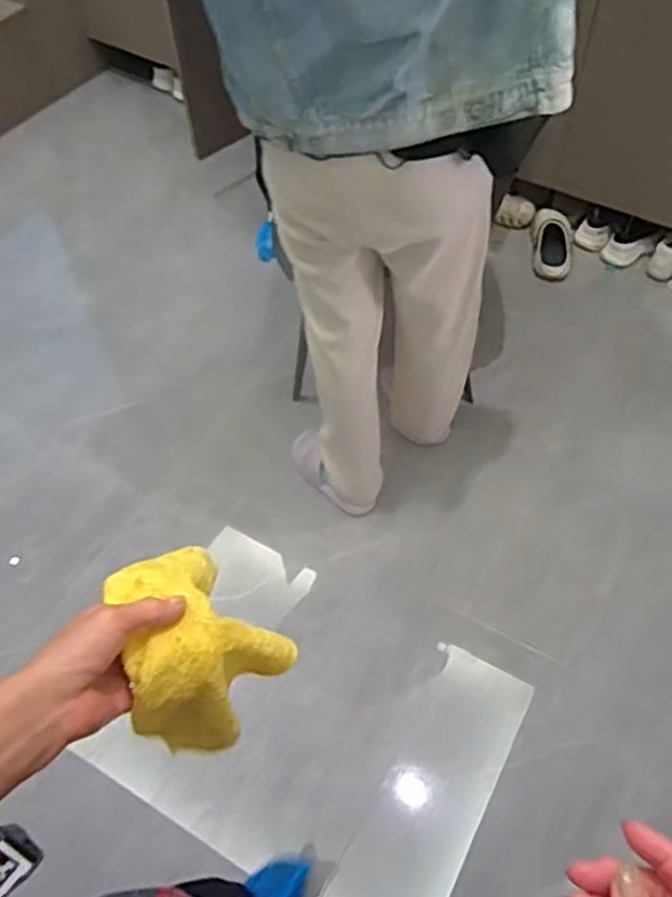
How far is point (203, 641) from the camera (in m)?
0.54
